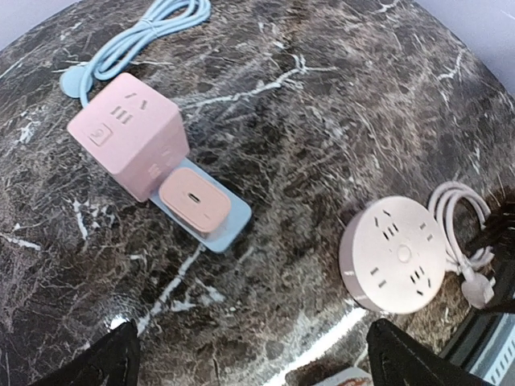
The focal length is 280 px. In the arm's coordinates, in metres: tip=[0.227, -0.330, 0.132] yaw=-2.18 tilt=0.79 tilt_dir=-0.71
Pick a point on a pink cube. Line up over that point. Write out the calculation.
Pink cube: at (129, 128)
Spot straight below the gripper: (241, 317)
Error right in the picture: about -0.072 m
Error up in the picture: about 0.112 m
Picture right, in the arm's axes = (cos(yaw), sin(yaw)) = (cos(-2.18), sin(-2.18)) = (-0.572, -0.820)
Picture up, in the arm's axes = (-sin(yaw), cos(yaw)) = (0.820, -0.572)
Move = error right * picture right + error up * picture up = -0.072 * (-0.572, -0.820) + 0.112 * (0.820, -0.572) = (0.133, -0.005) m
Goal = tip + move = (0.227, -0.330) + (0.133, -0.005) = (0.360, -0.335) m
Length of the move = sqrt(0.133^2 + (-0.005)^2) = 0.133 m
Lined up before the move (within 0.02 m)? 0.133 >= 0.02, so no
